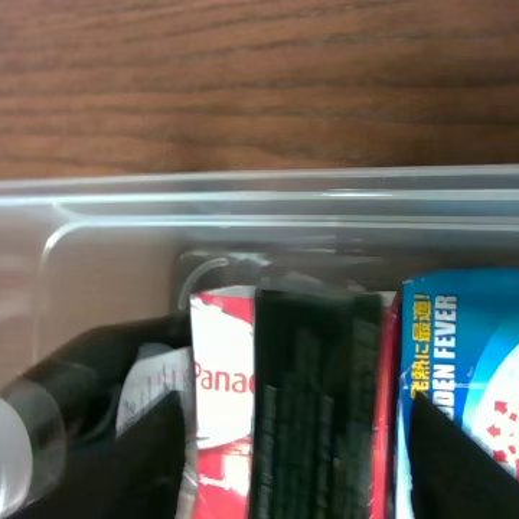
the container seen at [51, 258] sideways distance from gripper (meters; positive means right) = -0.08
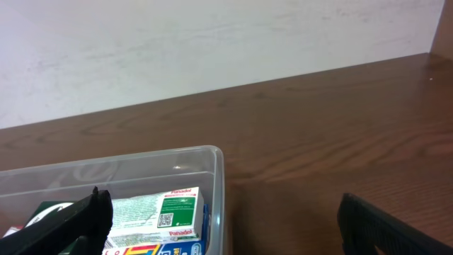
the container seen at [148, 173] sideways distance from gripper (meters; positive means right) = -0.09
